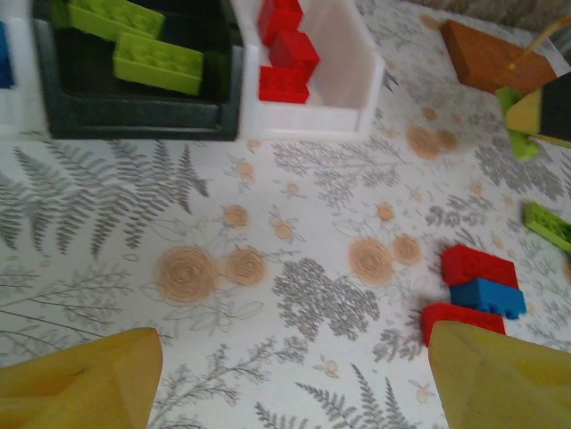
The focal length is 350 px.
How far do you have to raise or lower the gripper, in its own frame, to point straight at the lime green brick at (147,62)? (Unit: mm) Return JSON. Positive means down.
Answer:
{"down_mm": -61}
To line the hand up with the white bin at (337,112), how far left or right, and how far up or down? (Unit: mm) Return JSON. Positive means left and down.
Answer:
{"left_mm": -38, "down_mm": -23}
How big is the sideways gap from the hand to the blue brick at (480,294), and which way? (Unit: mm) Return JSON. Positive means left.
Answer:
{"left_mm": -149}
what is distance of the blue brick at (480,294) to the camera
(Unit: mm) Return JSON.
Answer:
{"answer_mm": 271}
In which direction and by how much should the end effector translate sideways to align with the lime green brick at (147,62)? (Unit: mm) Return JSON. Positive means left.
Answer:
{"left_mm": 113}
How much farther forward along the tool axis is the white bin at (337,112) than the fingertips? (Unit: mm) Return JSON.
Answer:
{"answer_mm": 228}
